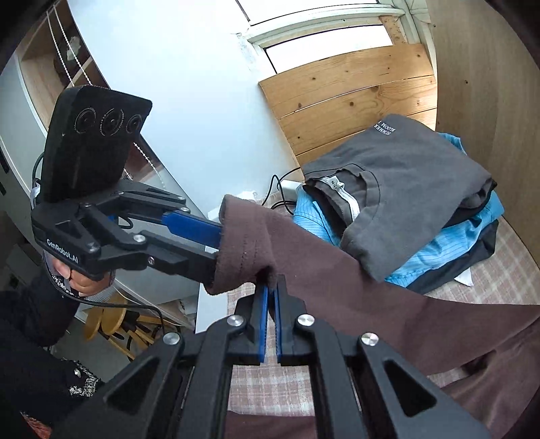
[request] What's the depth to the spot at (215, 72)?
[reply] about 32.8 cm
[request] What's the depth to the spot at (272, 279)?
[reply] about 10.9 cm
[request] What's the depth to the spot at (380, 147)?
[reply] about 25.8 cm
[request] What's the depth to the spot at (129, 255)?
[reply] about 9.0 cm
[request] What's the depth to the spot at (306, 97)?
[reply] about 34.6 cm
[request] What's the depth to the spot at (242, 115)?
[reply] about 39.3 cm
